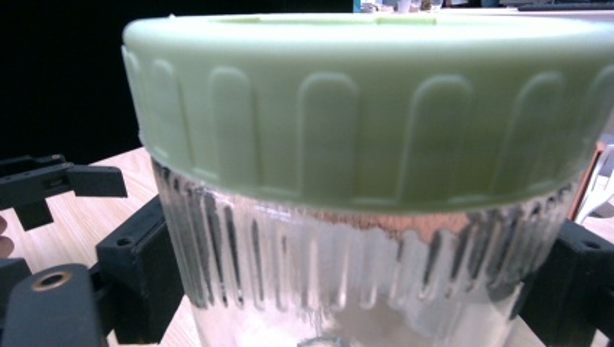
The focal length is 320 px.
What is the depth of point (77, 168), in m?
0.230
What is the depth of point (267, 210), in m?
0.045
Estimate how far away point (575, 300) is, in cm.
6.6
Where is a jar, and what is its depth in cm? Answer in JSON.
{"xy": [348, 282], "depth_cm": 4.9}
